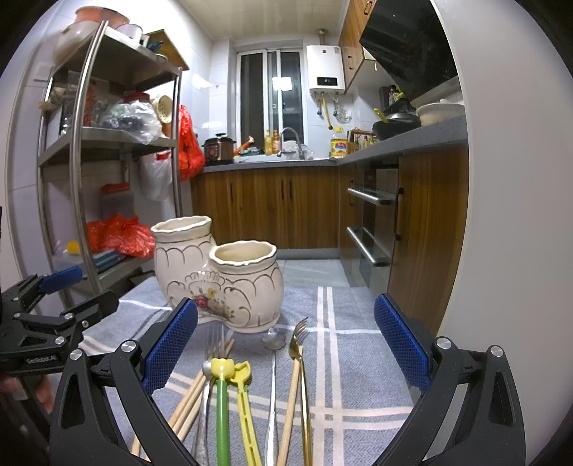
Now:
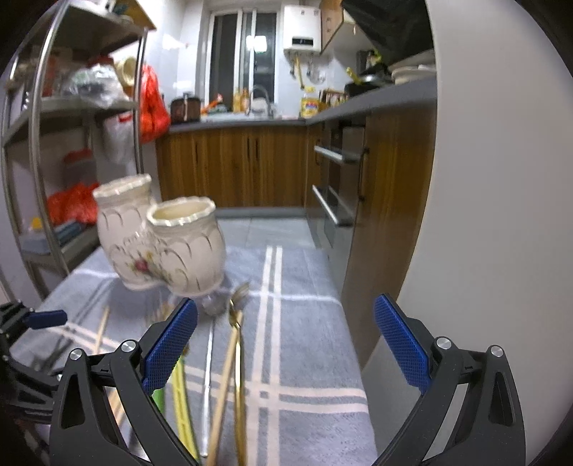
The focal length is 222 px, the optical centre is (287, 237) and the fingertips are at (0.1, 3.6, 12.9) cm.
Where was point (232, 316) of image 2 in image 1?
[293, 350]
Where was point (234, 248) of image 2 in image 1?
[287, 288]
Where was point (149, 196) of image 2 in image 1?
[209, 236]
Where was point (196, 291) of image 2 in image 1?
[255, 327]
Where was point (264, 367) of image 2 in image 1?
[327, 393]
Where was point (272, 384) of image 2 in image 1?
[335, 408]
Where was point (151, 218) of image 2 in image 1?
[215, 257]
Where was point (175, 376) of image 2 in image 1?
[241, 403]
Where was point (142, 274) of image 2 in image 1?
[200, 309]
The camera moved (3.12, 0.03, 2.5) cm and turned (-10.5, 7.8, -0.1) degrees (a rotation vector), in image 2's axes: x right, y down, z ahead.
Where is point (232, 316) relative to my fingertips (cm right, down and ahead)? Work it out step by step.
Same point in image 1: (293, 350)
Lens distortion: too large to triangulate
Depth by eye ≈ 21.3 cm
Right of the camera ≈ -5.6 cm
Down from the camera ≈ 8.2 cm
Offset = (right, down, depth) - fingertips = (-5.6, 8.2, 21.3) - (0.1, 3.6, 12.9) = (-5.7, 4.6, 8.4) cm
Between the fingers? no
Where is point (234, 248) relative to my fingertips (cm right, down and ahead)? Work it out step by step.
Same point in image 1: (287, 288)
Lens distortion: small
Corrected for the turn = (287, 288) rotated by (10.5, -7.8, 0.1) degrees = (257, 247)
Disparity in x = 257 - 234 = 23 px
Pixels from centre = 257 - 287 = -30 px
Depth = (focal length × move right - pixels from centre × move ahead) / disparity = (222 × 3.12 - (-30) × 2.5) / 23 = (692.64 - (-75)) / 23 = 767.64 / 23 = 33.4 cm
Right of the camera ≈ -8.2 cm
Down from the camera ≈ 1.8 cm
Offset = (right, down, depth) - fingertips = (-8.2, 1.8, 33.4) - (0.1, 3.6, 12.9) = (-8.3, -1.8, 20.5) cm
Between the fingers? no
